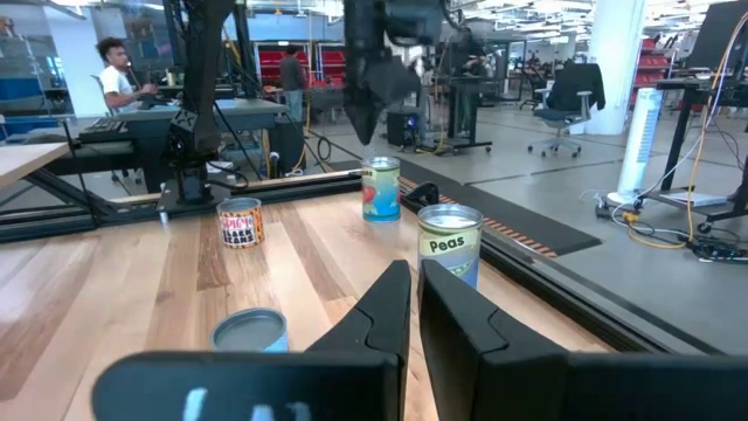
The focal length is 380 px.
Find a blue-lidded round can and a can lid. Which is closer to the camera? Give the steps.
Blue-lidded round can: pixel (250, 332), depth ≈ 35.1 cm
Can lid: pixel (456, 216), depth ≈ 39.6 cm
Depths: 35.1 < 39.6
Answer: blue-lidded round can
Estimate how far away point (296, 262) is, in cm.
52.3
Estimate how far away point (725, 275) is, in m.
2.02
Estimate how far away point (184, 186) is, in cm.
69.3
